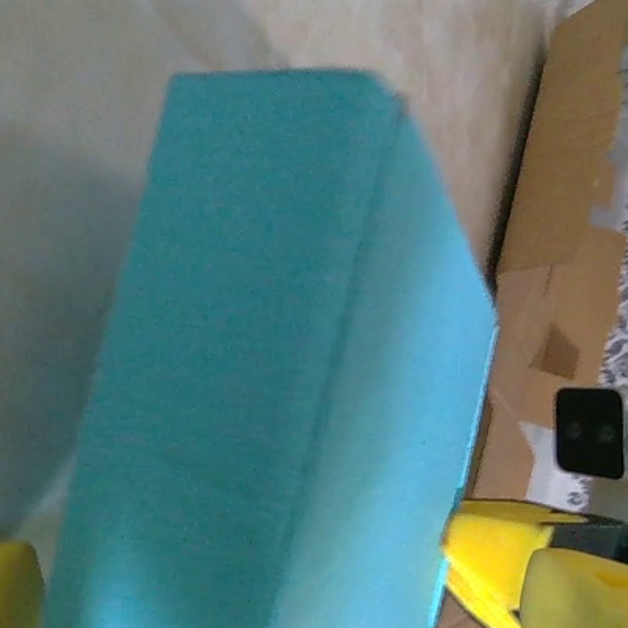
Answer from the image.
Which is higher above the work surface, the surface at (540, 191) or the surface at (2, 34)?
It's the surface at (540, 191).

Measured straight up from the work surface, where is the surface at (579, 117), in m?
It's 0.033 m up.

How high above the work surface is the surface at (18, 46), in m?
It's 0.000 m up.

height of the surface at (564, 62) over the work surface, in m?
Its height is 0.018 m.

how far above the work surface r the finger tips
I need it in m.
I'd estimate 0.041 m.

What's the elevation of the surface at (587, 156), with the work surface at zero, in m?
Its height is 0.041 m.

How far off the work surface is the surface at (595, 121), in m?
It's 0.042 m up.

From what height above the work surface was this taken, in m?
The camera is at 0.083 m.

